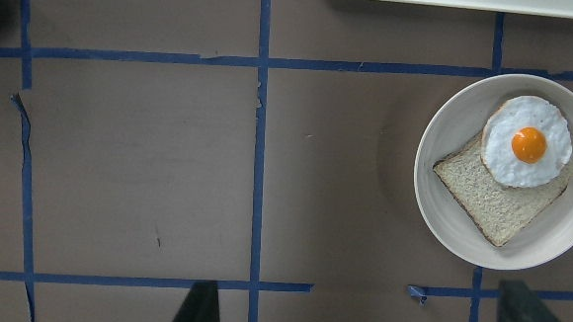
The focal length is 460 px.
Q: What's the remaining forward stroke to the plate located at (563, 224) (meters)? Just the number.
A: 0.311
Q: For alignment with the plate located at (563, 224), is a rightward move of the end effector required? Return a boolean.
A: true
